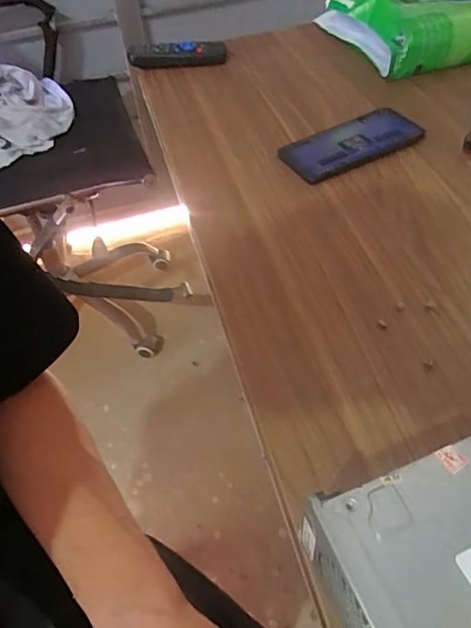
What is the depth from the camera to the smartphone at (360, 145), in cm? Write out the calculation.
Edges: (291, 169), (412, 121)
True span across the line of sight ≈ 15.1 cm
Apparent span = √((412 − 291)² + (169 − 121)²) = 130 px
Focal length ≈ 490 px
Depth = focal length × true span / apparent span = 490 × 15.1 / 130 = 56.9 cm
